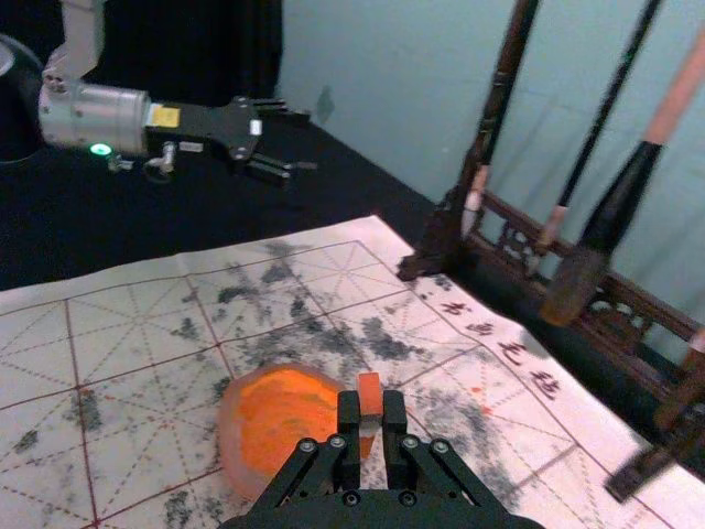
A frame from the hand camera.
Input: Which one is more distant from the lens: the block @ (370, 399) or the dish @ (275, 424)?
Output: It would be the dish.
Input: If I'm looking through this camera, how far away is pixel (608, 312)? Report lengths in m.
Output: Roughly 0.310 meters from the viewpoint.
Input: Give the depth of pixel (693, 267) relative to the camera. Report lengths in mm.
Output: Pixel (693, 267) sits about 370 millimeters away.
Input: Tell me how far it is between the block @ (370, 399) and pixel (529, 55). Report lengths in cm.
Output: About 44.7 centimeters apart.
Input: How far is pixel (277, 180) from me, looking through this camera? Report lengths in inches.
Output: I'd say 14.8 inches.
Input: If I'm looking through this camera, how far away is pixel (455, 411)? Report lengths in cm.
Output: I'd say 31.2 centimeters.
